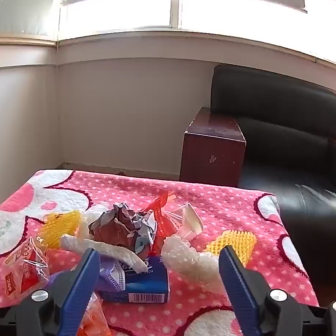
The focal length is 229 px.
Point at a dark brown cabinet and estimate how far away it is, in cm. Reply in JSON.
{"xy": [214, 147], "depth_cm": 62.6}
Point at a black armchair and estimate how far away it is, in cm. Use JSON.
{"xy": [288, 154], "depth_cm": 97.5}
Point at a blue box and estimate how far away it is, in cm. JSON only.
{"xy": [147, 284], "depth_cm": 22.1}
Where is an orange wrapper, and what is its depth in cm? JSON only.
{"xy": [96, 325], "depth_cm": 16.7}
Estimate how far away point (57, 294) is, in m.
0.07
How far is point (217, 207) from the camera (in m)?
0.40
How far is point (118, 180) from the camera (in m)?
0.46
